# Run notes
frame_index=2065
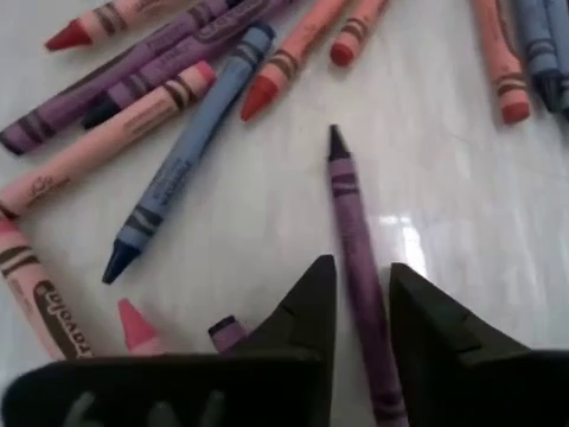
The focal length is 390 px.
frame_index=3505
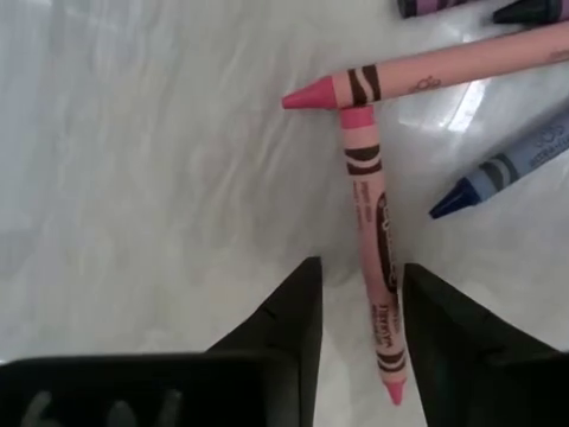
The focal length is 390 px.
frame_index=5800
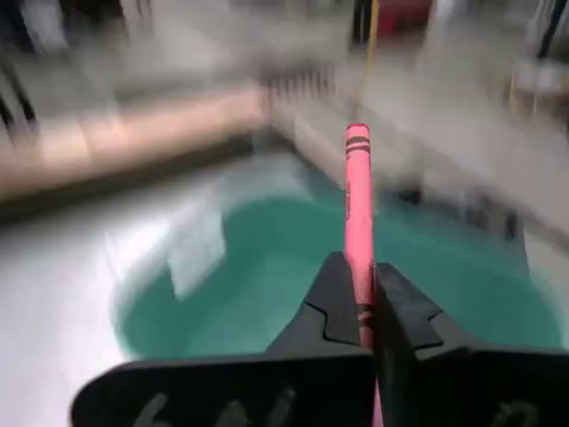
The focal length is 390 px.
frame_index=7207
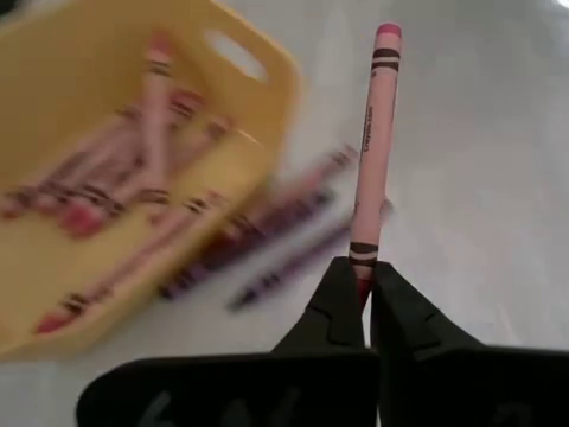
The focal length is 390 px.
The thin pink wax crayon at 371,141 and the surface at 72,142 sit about 16.0 centimeters from each other.
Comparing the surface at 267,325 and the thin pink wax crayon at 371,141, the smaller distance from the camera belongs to the thin pink wax crayon at 371,141.
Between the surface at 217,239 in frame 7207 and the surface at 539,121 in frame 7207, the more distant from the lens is the surface at 539,121 in frame 7207.
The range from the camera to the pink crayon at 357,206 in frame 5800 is 10.9 centimeters.
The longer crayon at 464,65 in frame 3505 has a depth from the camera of 8.2 centimeters.
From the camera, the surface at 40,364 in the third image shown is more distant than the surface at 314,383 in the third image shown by 22.9 centimeters.
